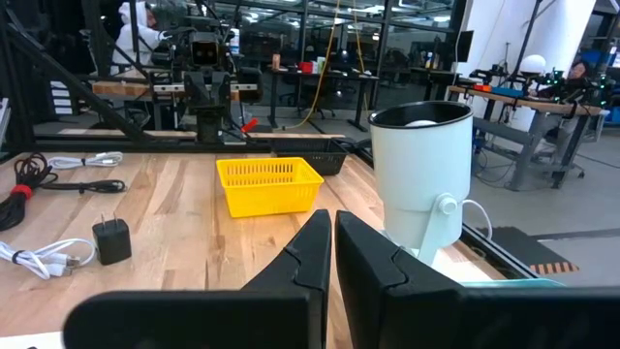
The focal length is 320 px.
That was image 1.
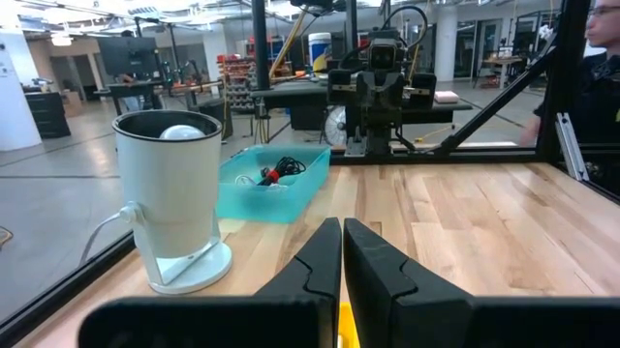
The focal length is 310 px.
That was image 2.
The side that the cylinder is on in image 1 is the right.
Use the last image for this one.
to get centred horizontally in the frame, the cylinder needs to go right.
